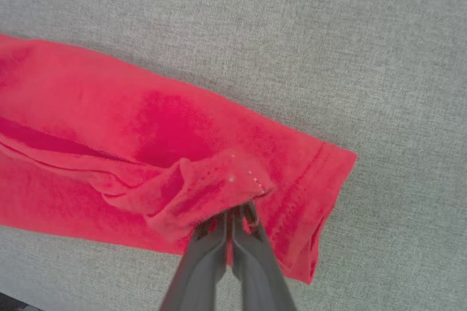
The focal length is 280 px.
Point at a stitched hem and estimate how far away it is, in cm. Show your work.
Pixel: (316, 194)
Edges: (284, 201), (328, 217)
Apparent size = √((328 - 284)² + (217 - 201)²) = 47 px
Real size ≈ 2.3 cm
Distance = focal length · real size / apparent size = 280 · 2.3 / 47 = 13.7 cm
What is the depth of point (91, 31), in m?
0.169
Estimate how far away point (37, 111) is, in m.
0.153
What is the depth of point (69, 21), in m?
0.171
